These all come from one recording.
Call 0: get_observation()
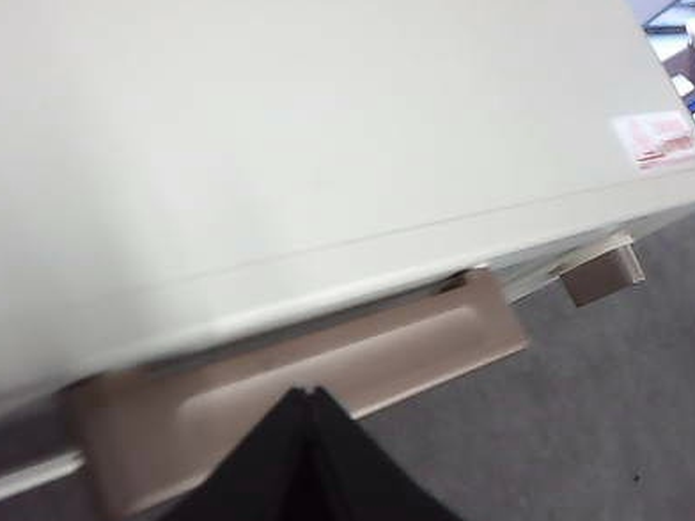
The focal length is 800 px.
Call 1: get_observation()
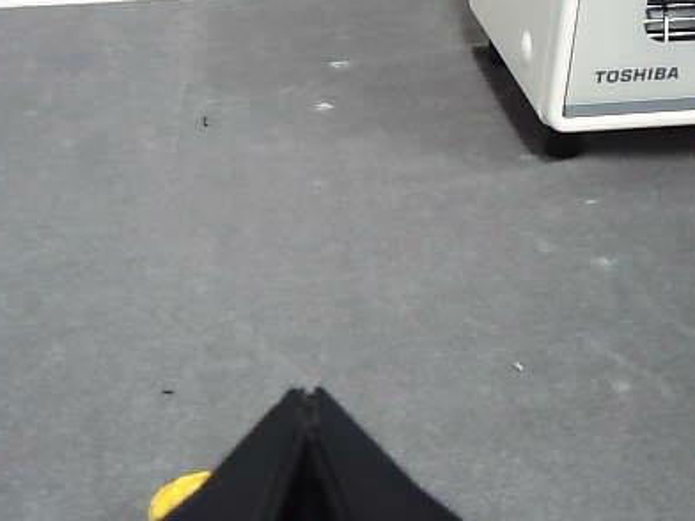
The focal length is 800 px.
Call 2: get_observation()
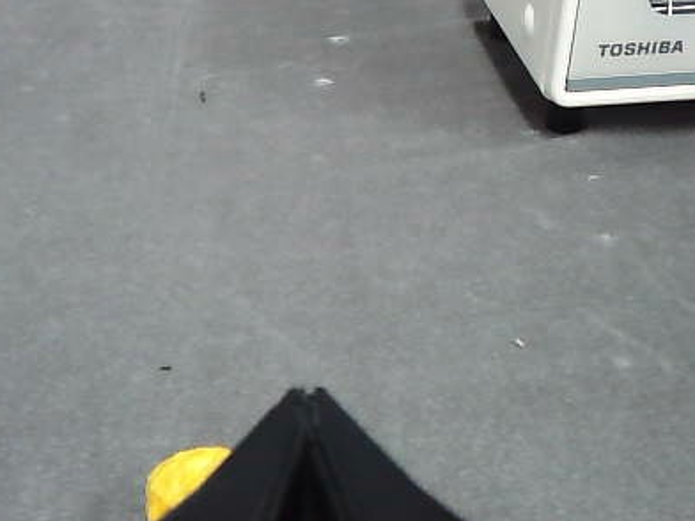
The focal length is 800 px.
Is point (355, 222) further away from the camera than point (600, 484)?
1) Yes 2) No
1
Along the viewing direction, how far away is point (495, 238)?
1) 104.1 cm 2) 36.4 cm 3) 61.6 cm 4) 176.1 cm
2
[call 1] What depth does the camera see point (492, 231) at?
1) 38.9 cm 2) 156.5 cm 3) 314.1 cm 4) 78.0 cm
1
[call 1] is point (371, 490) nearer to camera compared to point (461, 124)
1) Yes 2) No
1
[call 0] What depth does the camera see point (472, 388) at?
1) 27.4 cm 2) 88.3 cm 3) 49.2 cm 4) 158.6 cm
3
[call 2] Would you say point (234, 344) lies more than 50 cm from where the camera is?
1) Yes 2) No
2
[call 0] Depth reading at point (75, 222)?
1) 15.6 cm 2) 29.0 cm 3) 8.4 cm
1
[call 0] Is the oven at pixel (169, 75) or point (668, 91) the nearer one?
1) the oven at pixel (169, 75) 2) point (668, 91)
1
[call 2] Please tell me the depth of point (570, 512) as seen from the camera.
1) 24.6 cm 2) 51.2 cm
1
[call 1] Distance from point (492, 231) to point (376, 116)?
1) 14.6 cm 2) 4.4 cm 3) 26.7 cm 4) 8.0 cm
1
